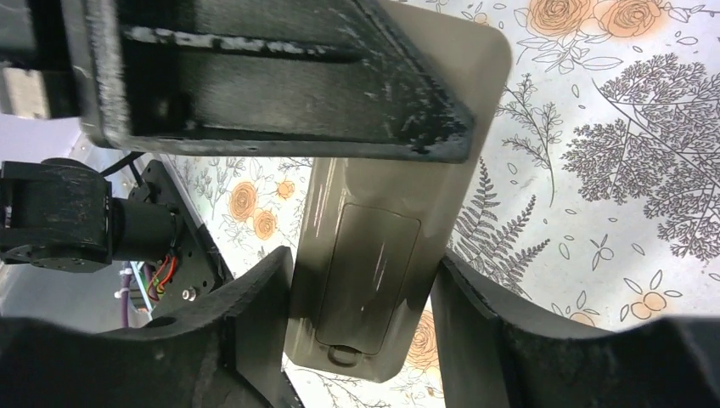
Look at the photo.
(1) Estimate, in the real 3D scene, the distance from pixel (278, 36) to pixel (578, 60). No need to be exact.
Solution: As the crow flies, pixel (278, 36) to pixel (578, 60) is 217 millimetres.
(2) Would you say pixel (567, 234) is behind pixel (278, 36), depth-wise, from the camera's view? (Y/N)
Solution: Y.
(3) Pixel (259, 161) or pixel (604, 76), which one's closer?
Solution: Of pixel (604, 76) and pixel (259, 161), nearest the camera position is pixel (604, 76).
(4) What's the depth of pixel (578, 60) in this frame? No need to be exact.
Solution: Pixel (578, 60) sits 227 millimetres from the camera.
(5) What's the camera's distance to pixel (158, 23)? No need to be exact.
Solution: Pixel (158, 23) lies at roughly 74 millimetres from the camera.
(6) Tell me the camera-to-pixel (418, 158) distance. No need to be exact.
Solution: Looking through the camera, pixel (418, 158) is about 94 millimetres away.
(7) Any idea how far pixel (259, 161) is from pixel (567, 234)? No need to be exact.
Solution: In the real scene, pixel (259, 161) and pixel (567, 234) are separated by 271 millimetres, point to point.
